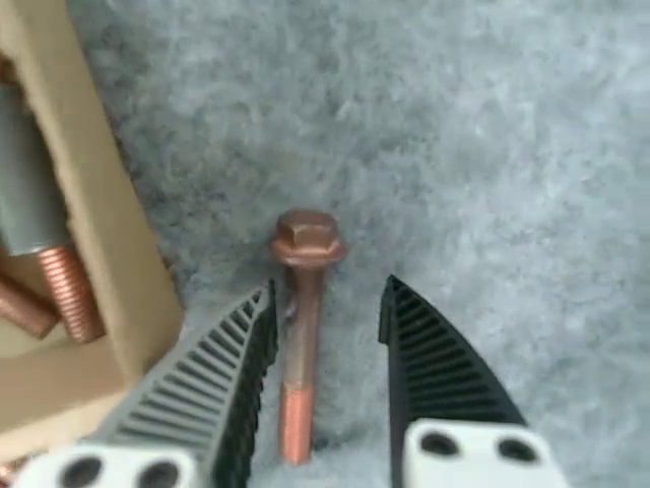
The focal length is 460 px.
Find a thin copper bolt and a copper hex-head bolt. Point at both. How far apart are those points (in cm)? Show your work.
Thin copper bolt: pixel (64, 273), depth ≈ 10.3 cm
Copper hex-head bolt: pixel (308, 244), depth ≈ 10.8 cm
Gap across the image ≈ 5.5 cm
Depth gap = 10.8 − 10.3 = 0.5 cm
Distance = √(gap across the image² + depth gap²) = √(5.5² + 0.5²) = 5.5 cm
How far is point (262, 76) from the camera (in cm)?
10.8
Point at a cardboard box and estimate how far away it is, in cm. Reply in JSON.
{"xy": [62, 385], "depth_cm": 9.1}
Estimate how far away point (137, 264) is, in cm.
9.1
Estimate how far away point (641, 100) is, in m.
0.11
